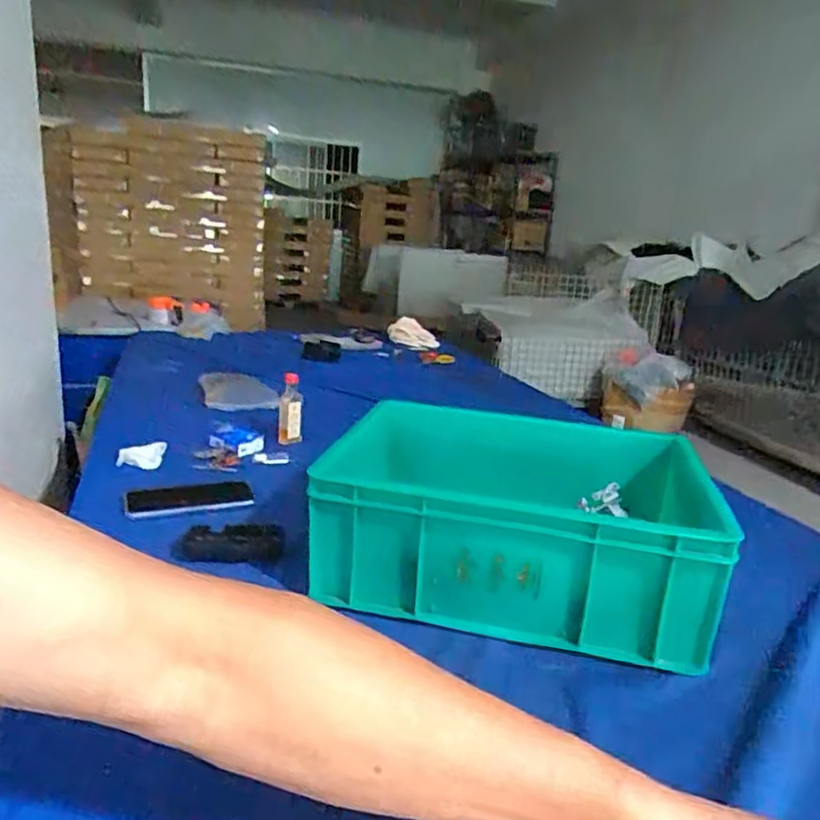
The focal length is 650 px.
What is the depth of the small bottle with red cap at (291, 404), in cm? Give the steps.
Opposite edges: (292, 372), (288, 444)
Real span ≈ 12.7 cm
Span in pixels = √((292 - 288)² + (444 - 372)²) = 72 px
Depth = focal length × real span / span in pixels = 650 × 12.7 / 72 = 114.7 cm
